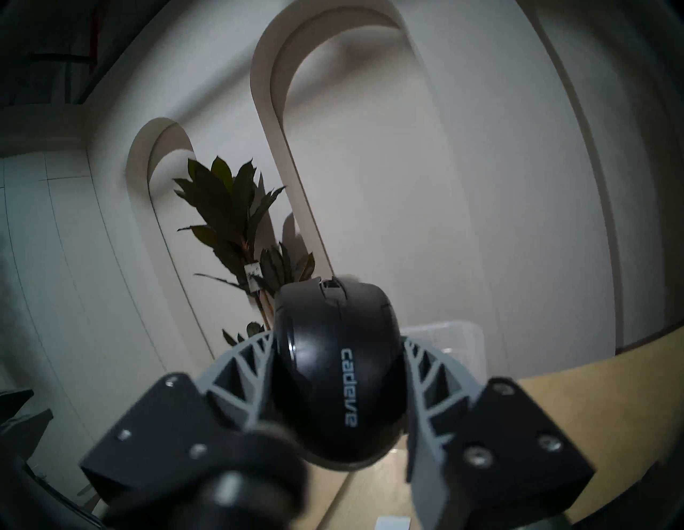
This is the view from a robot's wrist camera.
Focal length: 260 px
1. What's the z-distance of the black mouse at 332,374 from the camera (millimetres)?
92 mm, roughly.
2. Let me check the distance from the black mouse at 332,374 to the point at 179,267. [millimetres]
About 2261 mm, straight-line.
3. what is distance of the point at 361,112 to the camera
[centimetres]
It's 126.9 cm away.
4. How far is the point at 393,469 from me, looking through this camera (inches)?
11.2 in.
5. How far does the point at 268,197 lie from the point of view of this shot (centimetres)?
116.0 cm, roughly.
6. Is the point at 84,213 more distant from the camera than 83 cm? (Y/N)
Y.
